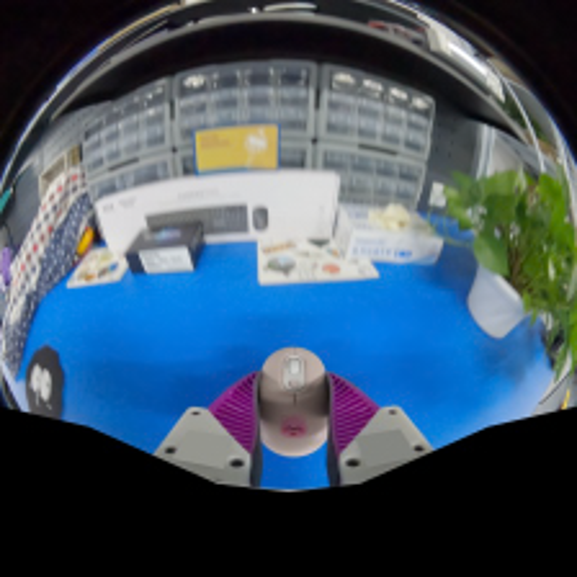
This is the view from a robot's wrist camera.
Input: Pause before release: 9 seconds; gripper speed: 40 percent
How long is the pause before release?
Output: 9 seconds
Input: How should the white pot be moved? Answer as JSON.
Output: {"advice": "Grip the pot rather than the leaves, and keep it upright so nothing spills."}
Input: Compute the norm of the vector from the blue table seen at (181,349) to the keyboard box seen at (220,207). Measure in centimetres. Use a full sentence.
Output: The blue table seen at (181,349) and the keyboard box seen at (220,207) sit about 27.1 centimeters from each other.
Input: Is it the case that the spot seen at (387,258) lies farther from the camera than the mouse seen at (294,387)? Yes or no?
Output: Yes.
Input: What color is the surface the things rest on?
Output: The things rest on a bright blue surface.
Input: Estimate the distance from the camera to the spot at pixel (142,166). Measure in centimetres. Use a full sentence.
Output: The spot at pixel (142,166) appears at a camera distance of 36.5 centimeters.
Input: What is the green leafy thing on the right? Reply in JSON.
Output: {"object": "potted plant"}
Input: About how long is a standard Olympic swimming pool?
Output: An Olympic swimming pool is 50 meters long.
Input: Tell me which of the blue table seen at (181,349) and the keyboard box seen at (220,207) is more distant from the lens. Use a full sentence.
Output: Of the blue table seen at (181,349) and the keyboard box seen at (220,207), the camera is farther from the keyboard box.
